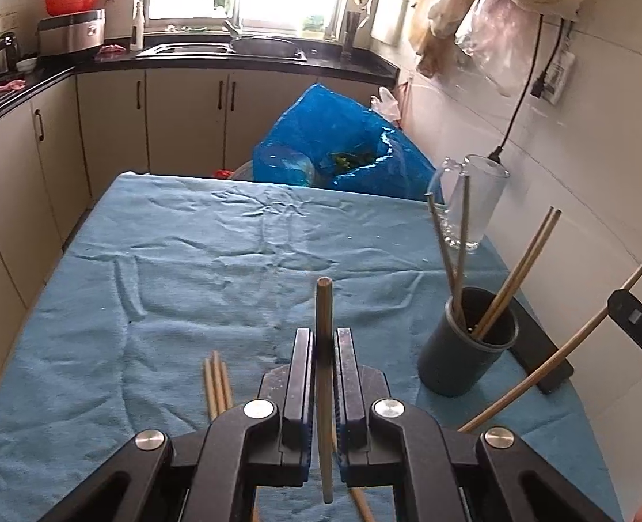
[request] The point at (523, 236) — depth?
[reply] The camera is separated from the point at (523, 236) by 66.9 centimetres.
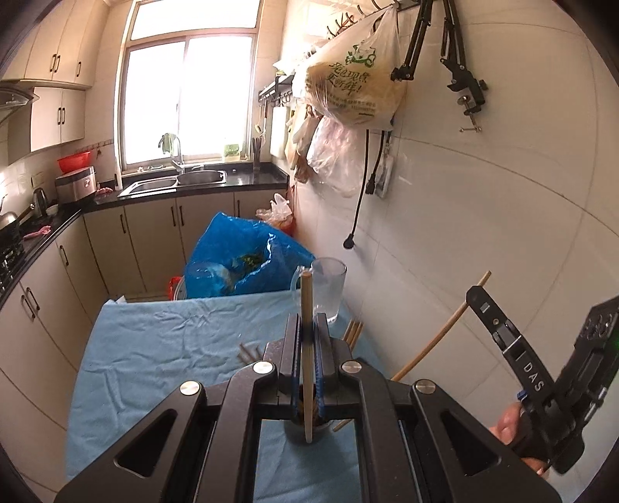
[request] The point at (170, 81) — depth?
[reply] The camera is separated from the point at (170, 81) by 126.7 centimetres.
